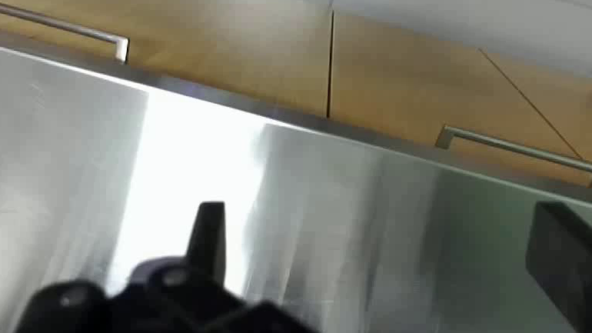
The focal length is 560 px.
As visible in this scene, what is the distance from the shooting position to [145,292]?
4.42 inches

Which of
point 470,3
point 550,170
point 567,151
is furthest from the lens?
point 470,3

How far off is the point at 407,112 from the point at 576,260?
522 mm

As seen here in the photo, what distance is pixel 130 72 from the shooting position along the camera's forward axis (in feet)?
1.588

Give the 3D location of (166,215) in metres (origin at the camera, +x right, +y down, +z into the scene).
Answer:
(-0.124, 0.047, 0.533)

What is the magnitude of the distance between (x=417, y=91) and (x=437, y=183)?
290 millimetres

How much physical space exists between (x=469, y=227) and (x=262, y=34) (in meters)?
0.453

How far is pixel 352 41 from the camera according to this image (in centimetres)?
95.6

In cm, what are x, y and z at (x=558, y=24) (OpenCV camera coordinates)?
(59.8, -32.6, 131.4)

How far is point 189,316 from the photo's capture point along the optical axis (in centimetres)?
10.3

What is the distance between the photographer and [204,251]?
0.421 ft

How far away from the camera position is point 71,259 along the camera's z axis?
1.852 ft

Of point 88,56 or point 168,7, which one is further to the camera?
point 168,7

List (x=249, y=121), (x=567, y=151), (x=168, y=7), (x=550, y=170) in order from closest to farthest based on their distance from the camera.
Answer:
(x=249, y=121), (x=550, y=170), (x=567, y=151), (x=168, y=7)

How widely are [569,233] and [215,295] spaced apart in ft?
0.294

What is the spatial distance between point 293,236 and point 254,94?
0.152 meters

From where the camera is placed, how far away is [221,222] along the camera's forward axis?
5.53 inches

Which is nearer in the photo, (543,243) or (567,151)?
(543,243)

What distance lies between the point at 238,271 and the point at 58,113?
0.736 feet

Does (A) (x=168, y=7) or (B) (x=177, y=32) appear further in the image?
(A) (x=168, y=7)

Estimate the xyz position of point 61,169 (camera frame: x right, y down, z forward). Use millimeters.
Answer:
(-219, 3, 518)

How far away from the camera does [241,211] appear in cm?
52.4

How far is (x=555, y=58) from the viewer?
1347 mm
